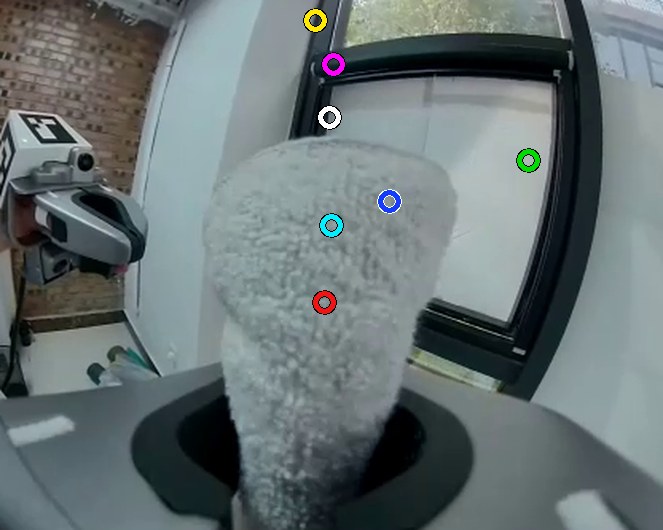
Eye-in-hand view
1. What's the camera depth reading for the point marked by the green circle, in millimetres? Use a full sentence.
Relative to the camera, the point marked by the green circle sits at a depth of 459 mm.
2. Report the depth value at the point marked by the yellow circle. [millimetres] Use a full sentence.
The photo places the point marked by the yellow circle at a depth of 656 mm.
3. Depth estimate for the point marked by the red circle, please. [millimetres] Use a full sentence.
The distance from the camera to the point marked by the red circle comes out to 48 mm.
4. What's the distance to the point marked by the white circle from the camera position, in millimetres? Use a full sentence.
The camera is separated from the point marked by the white circle by 809 mm.
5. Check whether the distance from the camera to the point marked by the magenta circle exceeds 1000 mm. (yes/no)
No.
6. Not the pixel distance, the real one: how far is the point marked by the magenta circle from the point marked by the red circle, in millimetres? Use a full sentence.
As the crow flies, the point marked by the magenta circle to the point marked by the red circle is 922 mm.
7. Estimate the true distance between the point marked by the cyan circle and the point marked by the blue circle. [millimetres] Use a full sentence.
The segment joining the point marked by the cyan circle and the point marked by the blue circle has a length of 13 mm.
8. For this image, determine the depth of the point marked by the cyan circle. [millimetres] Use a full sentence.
From where the picture was taken, the point marked by the cyan circle is about 47 mm away.
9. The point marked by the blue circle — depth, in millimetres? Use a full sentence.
The point marked by the blue circle has a depth from the camera of 48 mm.
